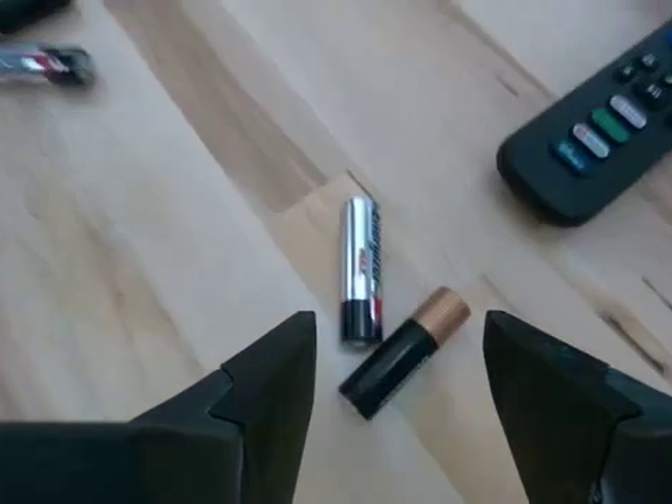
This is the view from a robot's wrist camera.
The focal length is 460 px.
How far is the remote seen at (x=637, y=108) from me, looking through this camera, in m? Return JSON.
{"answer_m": 0.161}
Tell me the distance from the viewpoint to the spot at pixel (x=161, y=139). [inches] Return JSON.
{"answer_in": 7.2}
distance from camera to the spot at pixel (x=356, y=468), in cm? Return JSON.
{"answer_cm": 14.1}
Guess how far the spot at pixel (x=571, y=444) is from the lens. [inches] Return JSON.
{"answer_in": 2.6}
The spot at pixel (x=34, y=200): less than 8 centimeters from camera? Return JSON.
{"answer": false}
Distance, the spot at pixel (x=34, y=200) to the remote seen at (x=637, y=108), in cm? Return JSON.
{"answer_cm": 22.7}
